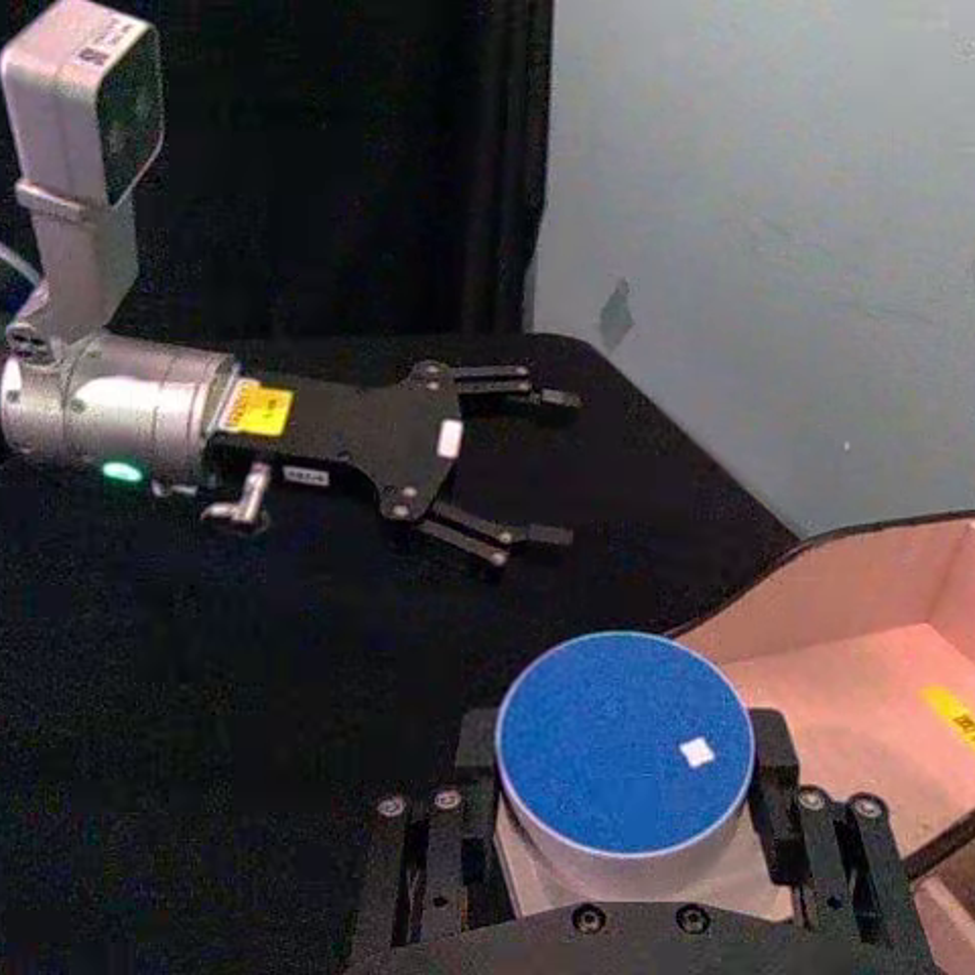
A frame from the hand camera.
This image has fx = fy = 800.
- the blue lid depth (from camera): 15 centimeters
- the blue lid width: 5 centimeters
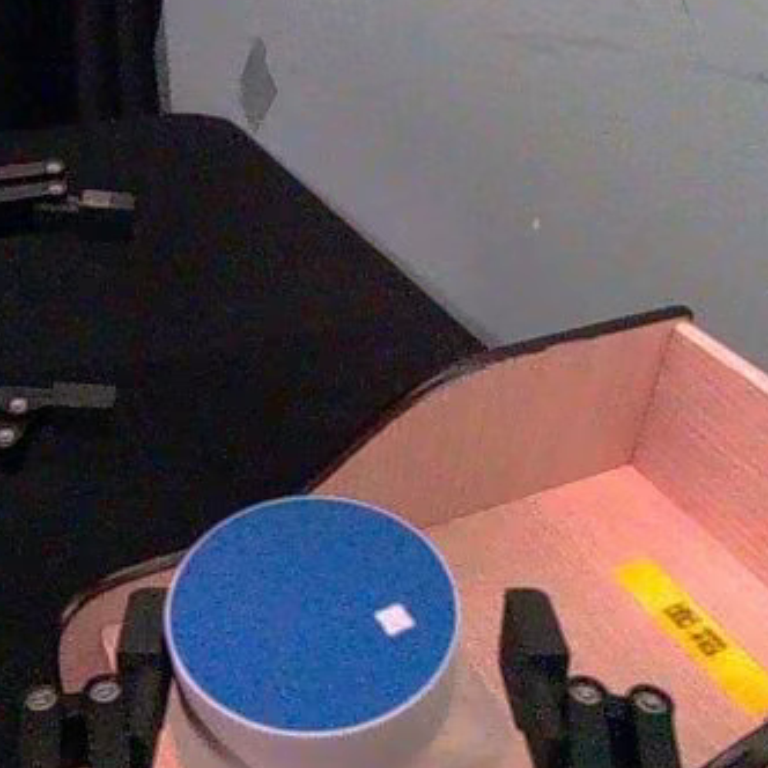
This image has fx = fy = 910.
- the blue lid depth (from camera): 15 centimeters
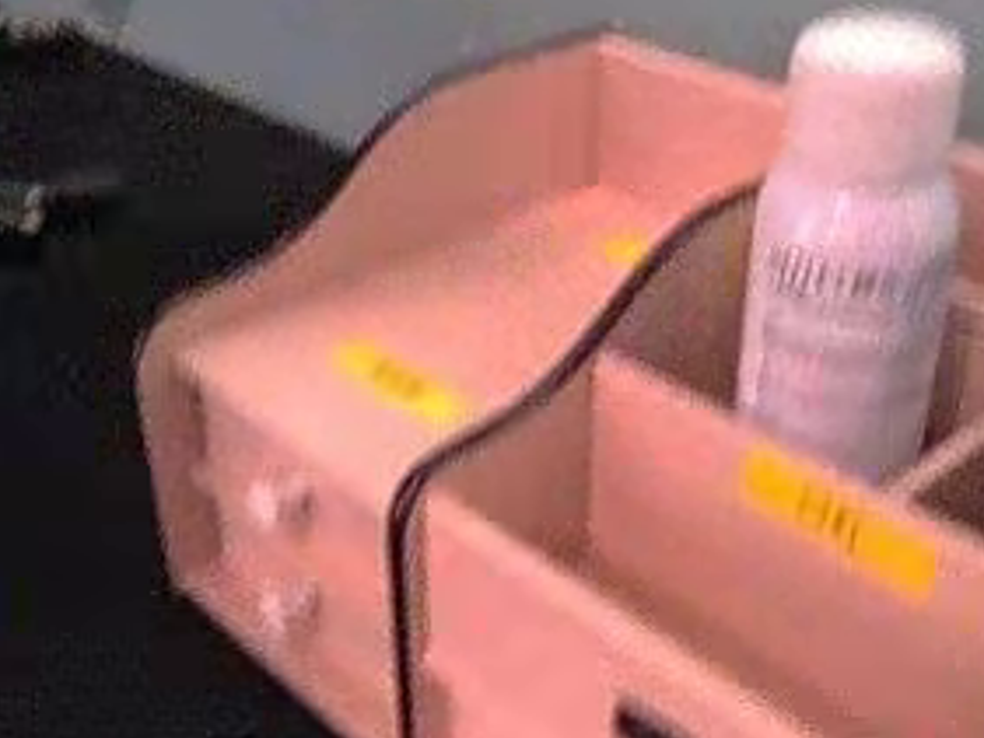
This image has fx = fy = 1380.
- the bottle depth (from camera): 29 centimeters
